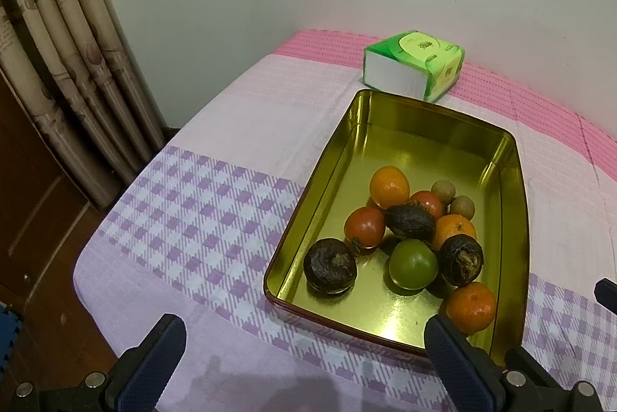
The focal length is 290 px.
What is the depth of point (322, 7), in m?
0.45
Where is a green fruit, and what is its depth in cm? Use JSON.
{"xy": [414, 269], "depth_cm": 19.8}
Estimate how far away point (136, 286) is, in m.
0.23
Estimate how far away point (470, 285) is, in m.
0.19
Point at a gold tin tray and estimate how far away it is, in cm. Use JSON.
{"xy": [432, 142], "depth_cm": 29.9}
